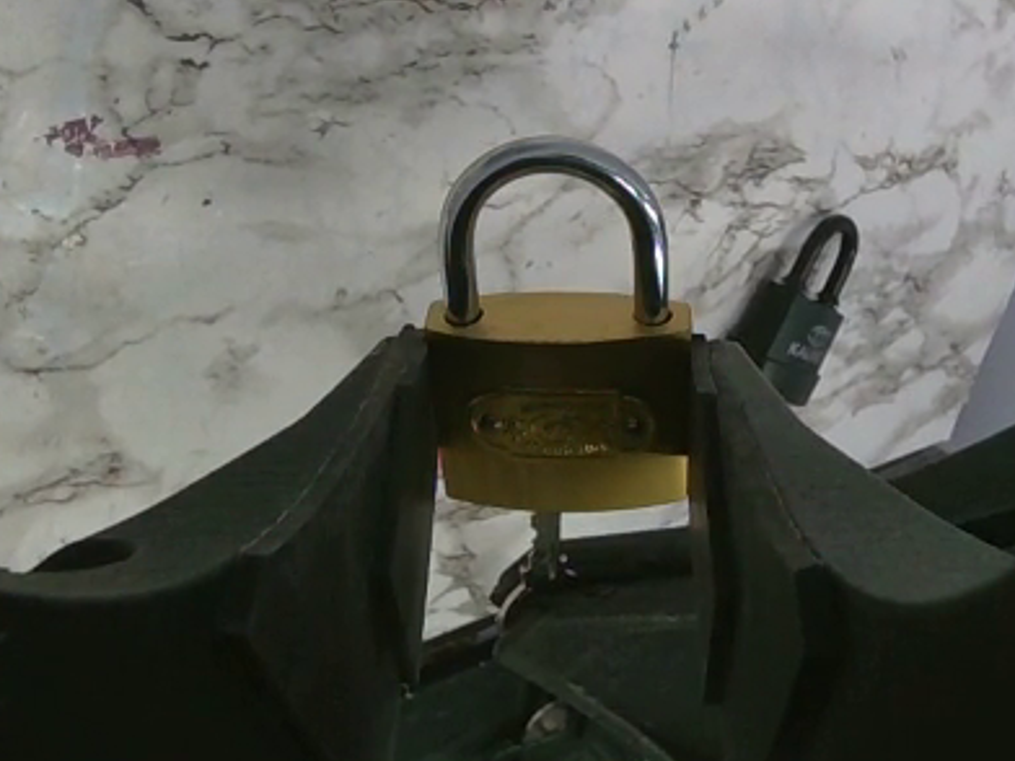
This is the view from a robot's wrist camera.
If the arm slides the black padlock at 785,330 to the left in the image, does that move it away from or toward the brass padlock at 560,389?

Toward.

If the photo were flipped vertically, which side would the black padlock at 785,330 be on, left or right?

Right.

